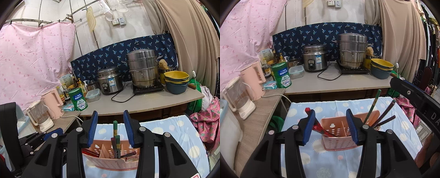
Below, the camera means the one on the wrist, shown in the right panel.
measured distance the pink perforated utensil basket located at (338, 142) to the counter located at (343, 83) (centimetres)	46.6
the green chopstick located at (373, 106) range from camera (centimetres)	17.5
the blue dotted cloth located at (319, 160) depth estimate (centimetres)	21.8
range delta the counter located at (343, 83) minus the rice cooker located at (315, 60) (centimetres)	-11.1
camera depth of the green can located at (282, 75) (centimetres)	53.1
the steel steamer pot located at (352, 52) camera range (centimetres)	63.2
